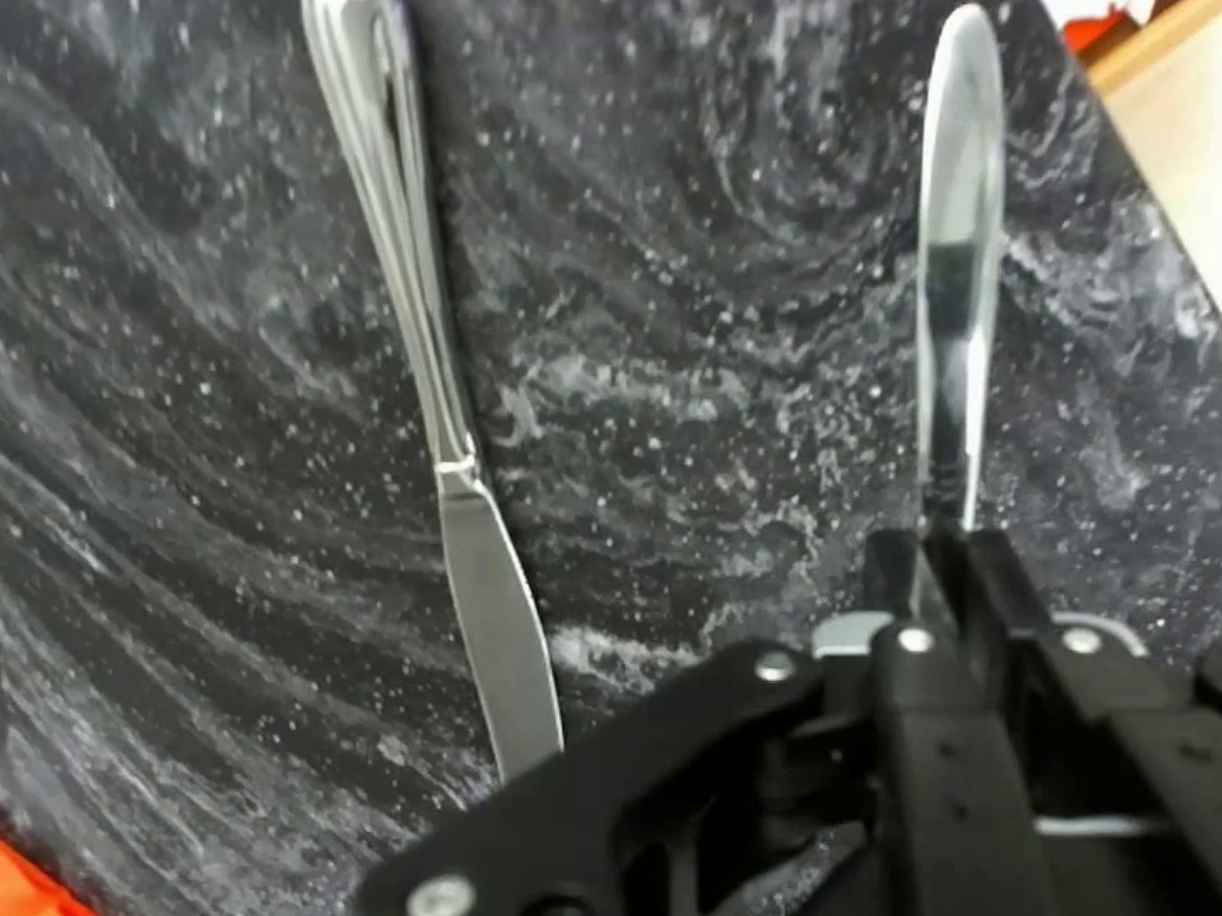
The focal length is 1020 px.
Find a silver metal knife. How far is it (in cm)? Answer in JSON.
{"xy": [966, 101], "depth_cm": 15.5}
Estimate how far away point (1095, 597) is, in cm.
24.5
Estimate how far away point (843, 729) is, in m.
0.12
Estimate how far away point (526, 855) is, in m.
0.09
